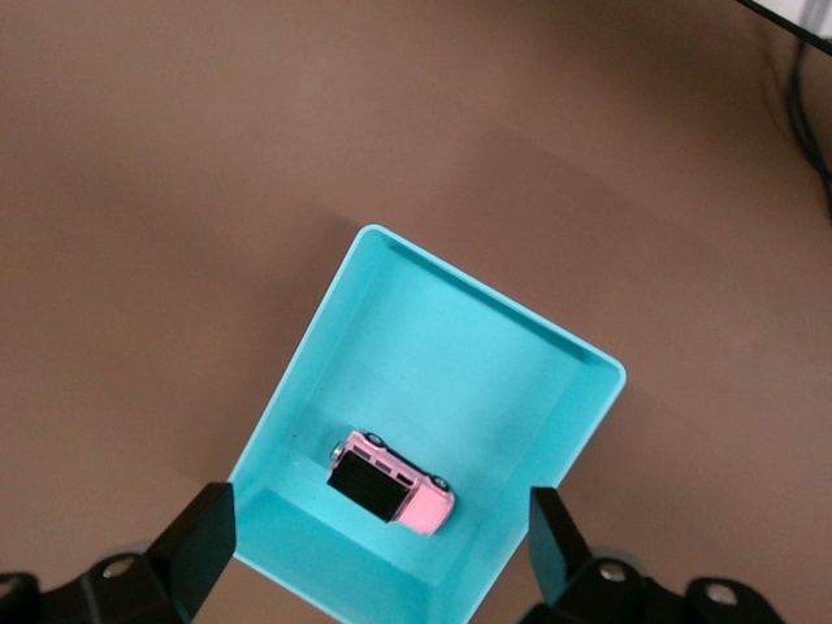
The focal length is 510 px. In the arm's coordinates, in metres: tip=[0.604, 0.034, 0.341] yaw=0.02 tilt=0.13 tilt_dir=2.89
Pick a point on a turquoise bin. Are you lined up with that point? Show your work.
Turquoise bin: at (417, 356)
Where the gripper would land: (449, 345)
Error right in the picture ≈ -0.032 m
Error up in the picture ≈ -0.012 m
Picture right, in the arm's axes = (cos(yaw), sin(yaw)) = (cos(0.02), sin(0.02)) = (1.000, 0.020)
Picture up, in the arm's axes = (-sin(yaw), cos(yaw)) = (-0.020, 1.000)
Move = error right × picture right + error up × picture up = -0.032 × (1.000, 0.020) + (-0.012) × (-0.020, 1.000) = (-0.032, -0.013) m
New position = tip + move = (0.604, 0.034) + (-0.032, -0.013) = (0.572, 0.021) m
Distance to move = √((-0.032)² + (-0.013)²) = 0.035 m
Lined up (within 0.02 m)? 0.035 ≥ 0.02, so no
